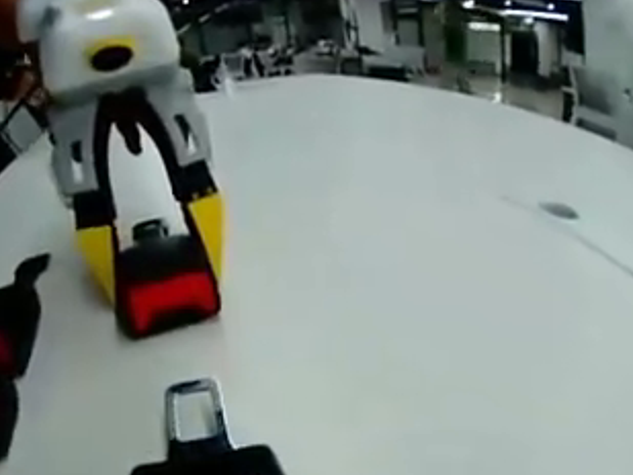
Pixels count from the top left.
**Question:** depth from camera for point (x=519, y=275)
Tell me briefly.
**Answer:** In camera coordinates, point (x=519, y=275) has a depth of 26.0 cm.

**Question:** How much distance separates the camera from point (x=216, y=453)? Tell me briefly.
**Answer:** The camera sees point (x=216, y=453) at a depth of 11.4 cm.

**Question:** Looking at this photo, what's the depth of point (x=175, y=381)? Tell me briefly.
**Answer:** Point (x=175, y=381) lies at roughly 17.5 cm from the camera.

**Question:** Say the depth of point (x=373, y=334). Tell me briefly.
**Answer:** The camera is separated from point (x=373, y=334) by 20.5 cm.

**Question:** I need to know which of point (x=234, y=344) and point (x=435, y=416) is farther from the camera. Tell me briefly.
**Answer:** For point (x=234, y=344) versus point (x=435, y=416), the deeper object is point (x=234, y=344).

